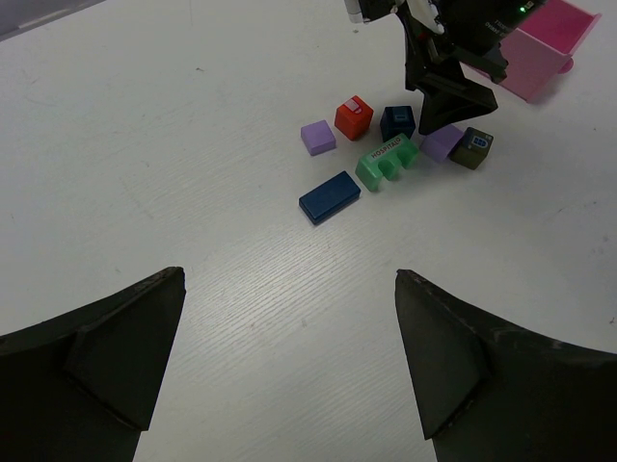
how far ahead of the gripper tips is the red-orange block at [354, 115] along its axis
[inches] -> Around 10.8 in to go.
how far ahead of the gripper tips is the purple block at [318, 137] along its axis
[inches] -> Around 10.4 in to go.
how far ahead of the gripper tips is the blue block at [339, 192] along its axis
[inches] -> Around 7.9 in to go.
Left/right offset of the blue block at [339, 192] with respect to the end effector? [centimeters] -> Should be 4.4 cm right.
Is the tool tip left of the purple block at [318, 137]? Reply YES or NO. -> YES
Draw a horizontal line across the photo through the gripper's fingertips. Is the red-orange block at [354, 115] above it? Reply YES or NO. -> YES.
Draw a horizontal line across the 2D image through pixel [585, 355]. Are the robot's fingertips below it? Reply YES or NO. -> NO.
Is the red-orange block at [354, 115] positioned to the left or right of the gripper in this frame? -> Hmm, right.
